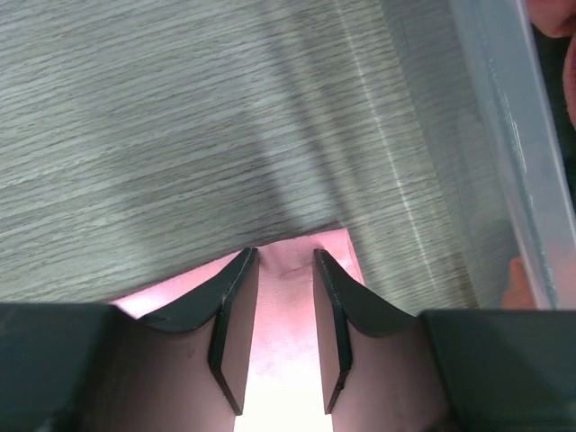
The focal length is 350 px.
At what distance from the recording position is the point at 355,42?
14.0 centimetres

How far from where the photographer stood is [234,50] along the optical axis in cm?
13.6

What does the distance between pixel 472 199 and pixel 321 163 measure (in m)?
0.07

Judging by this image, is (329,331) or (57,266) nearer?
(329,331)

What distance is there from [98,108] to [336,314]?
0.12 m

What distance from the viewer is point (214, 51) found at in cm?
13.5

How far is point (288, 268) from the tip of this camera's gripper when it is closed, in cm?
0.9

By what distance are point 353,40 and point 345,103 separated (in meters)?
0.02

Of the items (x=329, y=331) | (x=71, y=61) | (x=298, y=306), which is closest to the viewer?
(x=329, y=331)

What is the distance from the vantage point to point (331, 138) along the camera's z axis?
147 mm

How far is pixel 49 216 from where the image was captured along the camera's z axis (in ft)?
0.46

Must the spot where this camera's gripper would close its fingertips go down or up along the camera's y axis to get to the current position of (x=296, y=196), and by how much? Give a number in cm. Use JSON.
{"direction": "up", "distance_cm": 2.6}

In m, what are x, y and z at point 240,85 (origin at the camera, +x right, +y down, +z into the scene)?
(-0.019, -0.052, 0.139)

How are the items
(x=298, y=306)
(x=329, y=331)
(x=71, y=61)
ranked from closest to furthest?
(x=329, y=331), (x=71, y=61), (x=298, y=306)

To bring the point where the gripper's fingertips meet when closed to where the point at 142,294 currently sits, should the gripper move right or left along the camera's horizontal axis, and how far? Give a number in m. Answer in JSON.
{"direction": "left", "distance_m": 0.060}

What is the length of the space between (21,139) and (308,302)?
0.440 ft

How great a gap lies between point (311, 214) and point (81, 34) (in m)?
0.11

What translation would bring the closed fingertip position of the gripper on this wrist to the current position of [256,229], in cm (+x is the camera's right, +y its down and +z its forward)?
(-1.1, -1.2, 0.2)

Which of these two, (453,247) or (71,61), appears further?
(453,247)

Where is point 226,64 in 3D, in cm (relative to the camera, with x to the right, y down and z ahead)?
(-2.5, -5.9, 13.7)

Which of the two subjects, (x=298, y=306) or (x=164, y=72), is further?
(x=298, y=306)

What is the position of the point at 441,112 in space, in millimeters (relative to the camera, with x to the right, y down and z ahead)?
(65, -44, 150)

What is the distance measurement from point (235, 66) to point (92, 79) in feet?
0.18

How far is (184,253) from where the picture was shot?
15.0 centimetres

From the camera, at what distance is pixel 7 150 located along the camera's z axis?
0.14 m

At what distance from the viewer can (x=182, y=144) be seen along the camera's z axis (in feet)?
0.46

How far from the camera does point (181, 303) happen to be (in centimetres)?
8.6
